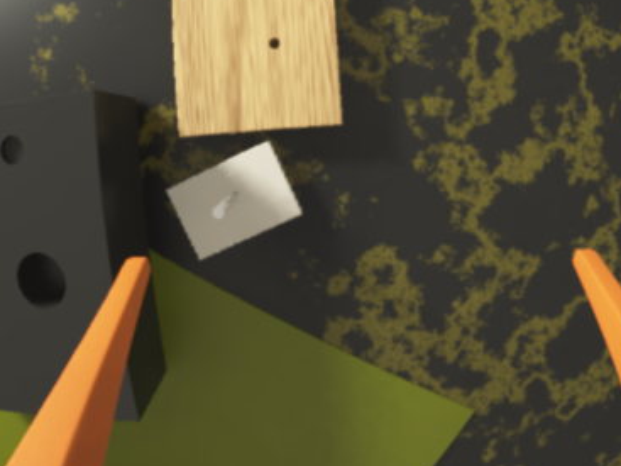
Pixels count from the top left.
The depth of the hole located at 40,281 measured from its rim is 0.02 meters.
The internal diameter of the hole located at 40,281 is 0.03 meters.
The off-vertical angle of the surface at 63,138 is 90°.
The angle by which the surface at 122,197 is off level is 90°.
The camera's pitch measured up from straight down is 11°.
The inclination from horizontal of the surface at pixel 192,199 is 0°.
